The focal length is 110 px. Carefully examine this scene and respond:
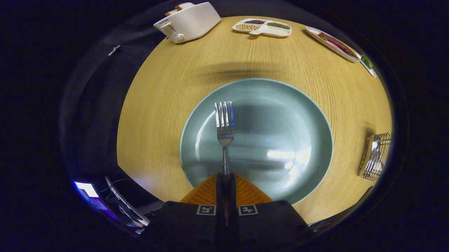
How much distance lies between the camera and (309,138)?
13.2 centimetres

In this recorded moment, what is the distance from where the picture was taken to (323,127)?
0.11 m

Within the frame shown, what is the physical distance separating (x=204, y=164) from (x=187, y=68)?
23.3 centimetres

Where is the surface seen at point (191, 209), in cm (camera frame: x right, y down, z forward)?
(-2.4, 6.1, 5.6)

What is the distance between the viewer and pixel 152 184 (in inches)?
8.20

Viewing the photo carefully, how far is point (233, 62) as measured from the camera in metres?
0.18

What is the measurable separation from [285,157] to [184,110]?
188mm

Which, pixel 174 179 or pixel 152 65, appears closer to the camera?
pixel 174 179

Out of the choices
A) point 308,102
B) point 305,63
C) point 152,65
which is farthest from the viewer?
point 152,65

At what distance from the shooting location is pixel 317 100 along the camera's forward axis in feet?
0.45

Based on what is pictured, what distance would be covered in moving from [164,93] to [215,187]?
0.23 meters

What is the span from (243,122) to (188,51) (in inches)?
10.94

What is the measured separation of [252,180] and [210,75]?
0.712ft

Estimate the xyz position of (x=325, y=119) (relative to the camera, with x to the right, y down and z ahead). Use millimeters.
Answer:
(127, -16, 107)

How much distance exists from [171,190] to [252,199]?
0.647ft

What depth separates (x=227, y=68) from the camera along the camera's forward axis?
185 millimetres

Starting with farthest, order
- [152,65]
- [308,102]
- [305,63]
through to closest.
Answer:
[152,65]
[305,63]
[308,102]

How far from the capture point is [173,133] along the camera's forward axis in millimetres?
197

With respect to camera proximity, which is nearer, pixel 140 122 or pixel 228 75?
pixel 228 75

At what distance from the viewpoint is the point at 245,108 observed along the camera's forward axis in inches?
6.36

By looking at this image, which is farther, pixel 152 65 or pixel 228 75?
pixel 152 65

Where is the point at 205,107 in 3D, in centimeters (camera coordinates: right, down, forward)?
(-3.1, -3.8, 15.8)

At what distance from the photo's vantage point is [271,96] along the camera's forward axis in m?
0.15
